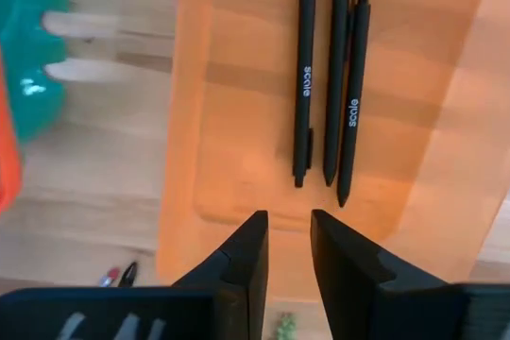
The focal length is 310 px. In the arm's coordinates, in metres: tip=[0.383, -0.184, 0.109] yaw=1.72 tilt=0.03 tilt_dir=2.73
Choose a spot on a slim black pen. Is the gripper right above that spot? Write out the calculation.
Slim black pen: at (338, 42)
Going straight down, the gripper lands at: (276, 144)
Error right in the picture: about 0.039 m
Error up in the picture: about 0.068 m
Picture right, in the arm's axes = (cos(yaw), sin(yaw)) = (cos(1.72), sin(1.72)) = (-0.149, 0.989)
Picture up, in the arm's axes = (-sin(yaw), cos(yaw)) = (-0.989, -0.149)
Move = error right * picture right + error up * picture up = 0.039 * (-0.149, 0.989) + 0.068 * (-0.989, -0.149) = (-0.073, 0.028) m
New position = tip + move = (0.383, -0.184) + (-0.073, 0.028) = (0.310, -0.156) m
Distance to move = sqrt((-0.073)^2 + 0.028^2) = 0.078 m
Lined up (within 0.02 m)? 0.078 >= 0.02, so no
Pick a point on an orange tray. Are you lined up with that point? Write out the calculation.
Orange tray: at (433, 170)
Going straight down, the gripper lands at: (276, 144)
Error right in the picture: about 0.125 m
Error up in the picture: about -0.024 m
Picture right, in the arm's axes = (cos(yaw), sin(yaw)) = (cos(1.72), sin(1.72)) = (-0.149, 0.989)
Picture up, in the arm's axes = (-sin(yaw), cos(yaw)) = (-0.989, -0.149)
Move = error right * picture right + error up * picture up = 0.125 * (-0.149, 0.989) + (-0.024) * (-0.989, -0.149) = (0.005, 0.127) m
New position = tip + move = (0.383, -0.184) + (0.005, 0.127) = (0.388, -0.057) m
Distance to move = sqrt(0.005^2 + 0.127^2) = 0.127 m
Lined up (within 0.02 m)? 0.127 >= 0.02, so no
